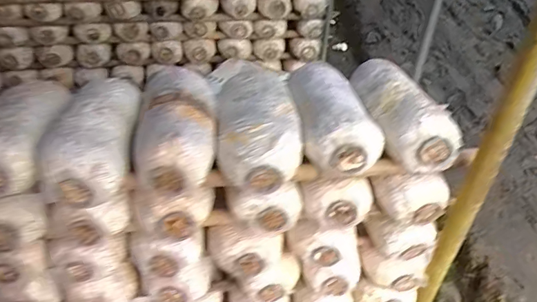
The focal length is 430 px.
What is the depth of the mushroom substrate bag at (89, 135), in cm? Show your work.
Endpoints: (91, 81), (91, 206)
Actual size ≈ 24.4 cm
Size in the image = 206 − 81 = 125 px
Distance = focal length × actual size ÷ size in the image = 430 × 24.4 ÷ 125 = 83.9 cm
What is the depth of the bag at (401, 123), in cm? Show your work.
Endpoints: (370, 59), (441, 171)
Actual size ≈ 28.5 cm
Size in the image = √((441 − 370)² + (171 − 59)²) = 133 px
Distance = focal length × actual size ÷ size in the image = 430 × 28.5 ÷ 133 = 92.1 cm
